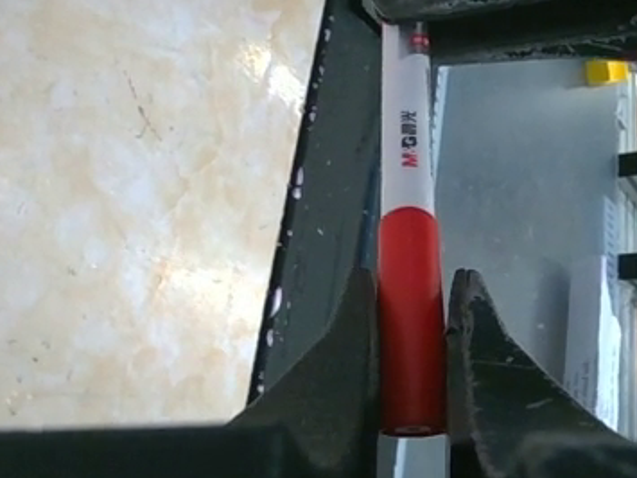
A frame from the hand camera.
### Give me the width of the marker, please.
0.4 inches

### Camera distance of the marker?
5.0 inches

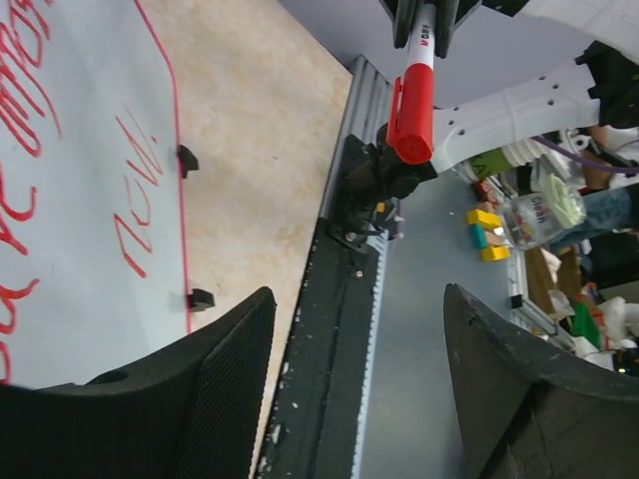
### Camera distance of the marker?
5.6 inches

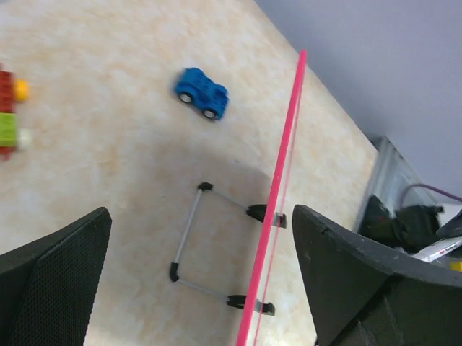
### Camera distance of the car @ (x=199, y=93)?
20.1 inches

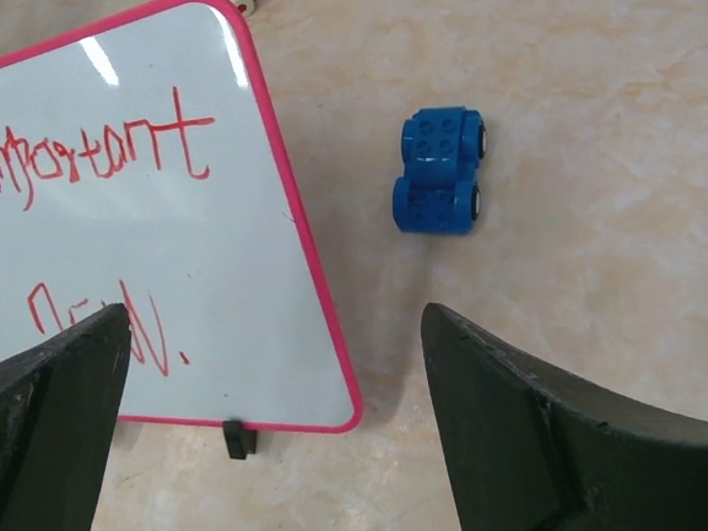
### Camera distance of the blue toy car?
14.9 inches

